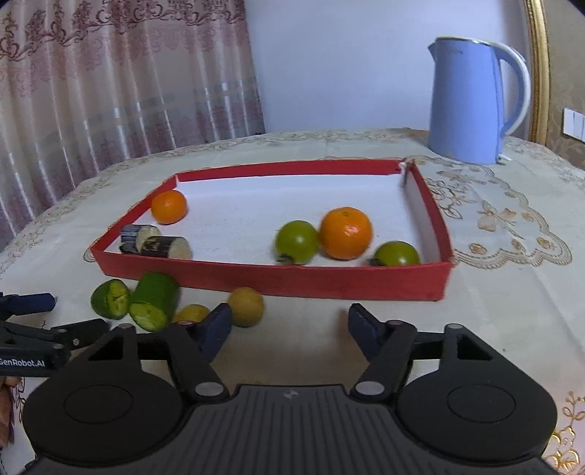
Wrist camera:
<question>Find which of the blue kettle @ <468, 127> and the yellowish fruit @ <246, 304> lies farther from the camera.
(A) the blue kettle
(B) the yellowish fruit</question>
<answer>A</answer>
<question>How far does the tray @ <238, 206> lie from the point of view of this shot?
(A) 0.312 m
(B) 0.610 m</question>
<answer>A</answer>
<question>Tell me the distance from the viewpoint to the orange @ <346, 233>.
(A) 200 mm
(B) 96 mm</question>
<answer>A</answer>
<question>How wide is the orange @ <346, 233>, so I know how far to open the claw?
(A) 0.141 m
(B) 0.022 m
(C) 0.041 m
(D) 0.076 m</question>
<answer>C</answer>
